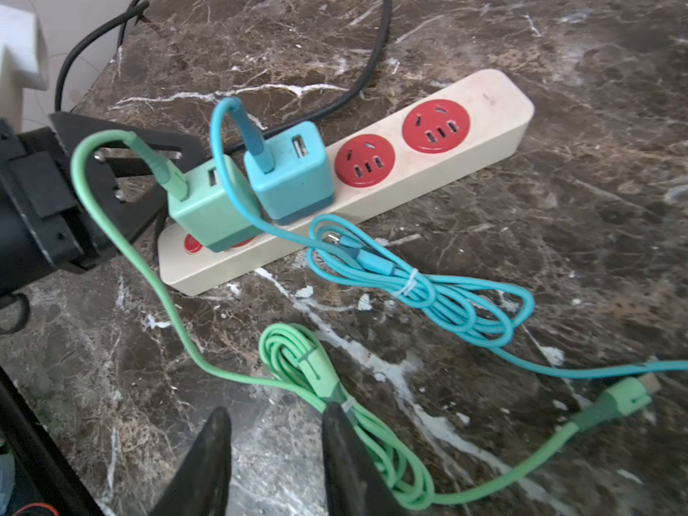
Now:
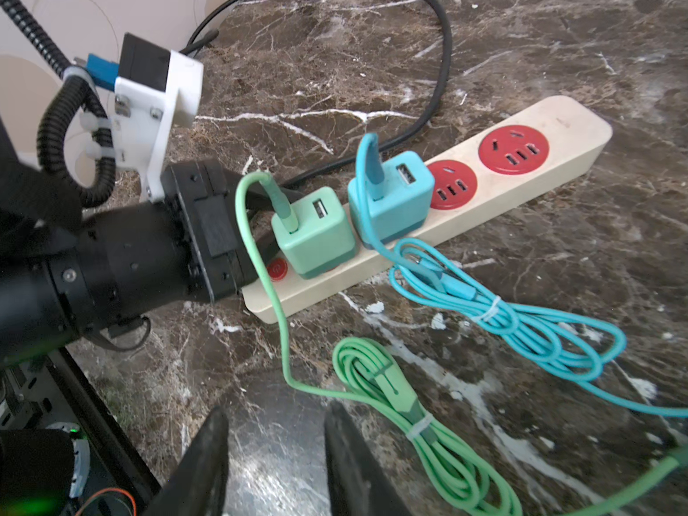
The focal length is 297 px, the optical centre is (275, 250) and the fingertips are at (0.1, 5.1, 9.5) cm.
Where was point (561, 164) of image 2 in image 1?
[480, 143]
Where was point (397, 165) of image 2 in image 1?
[292, 136]
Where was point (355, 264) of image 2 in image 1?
[268, 239]
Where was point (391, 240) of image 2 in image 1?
[301, 215]
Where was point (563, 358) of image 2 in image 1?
[478, 326]
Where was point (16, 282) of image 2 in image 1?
out of view
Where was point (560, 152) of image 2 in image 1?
[481, 130]
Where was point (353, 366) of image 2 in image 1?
[281, 353]
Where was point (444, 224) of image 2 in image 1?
[358, 201]
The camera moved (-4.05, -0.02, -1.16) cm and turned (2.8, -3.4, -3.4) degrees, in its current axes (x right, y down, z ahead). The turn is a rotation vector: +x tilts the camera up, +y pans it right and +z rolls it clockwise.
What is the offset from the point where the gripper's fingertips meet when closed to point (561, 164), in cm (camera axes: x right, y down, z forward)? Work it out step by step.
In image 1: (480, 143)
Lens distortion: small
Corrected for the turn = (480, 143) rotated by (-2.8, 3.4, 3.4) degrees = (509, 168)
Shift in x = 509 - 561 = -52 px
Pixels from centre = 509 - 275 = 234 px
Depth = (focal length * move right - pixels from centre * move ahead) / shift = (297 * (-4.05) - 234 * (-1.16)) / (-52) = (-1202.85 - (-271.44)) / (-52) = -931.41 / (-52) = 17.9 cm
Right of the camera ~ 17.3 cm
Down from the camera ~ -4.9 cm
From the fingertips = (right, down, depth) - fingertips = (17.3, -4.9, 17.9) - (0.1, 5.1, 9.5) = (17.2, -10.0, 8.4) cm
Between the fingers? no
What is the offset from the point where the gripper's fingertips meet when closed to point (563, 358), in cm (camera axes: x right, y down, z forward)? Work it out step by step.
In image 1: (478, 326)
Lens distortion: small
Corrected for the turn = (478, 326) rotated by (-2.8, 3.4, 3.4) degrees = (503, 359)
Shift in x = 503 - 563 = -60 px
Pixels from centre = 503 - 275 = 228 px
Depth = (focal length * move right - pixels from centre * move ahead) / shift = (297 * (-4.05) - 228 * (-1.16)) / (-60) = (-1202.85 - (-264.48)) / (-60) = -938.37 / (-60) = 15.6 cm
Right of the camera ~ 15.2 cm
Down from the camera ~ 5.3 cm
From the fingertips = (right, down, depth) - fingertips = (15.2, 5.3, 15.6) - (0.1, 5.1, 9.5) = (15.1, 0.2, 6.1) cm
Between the fingers? no
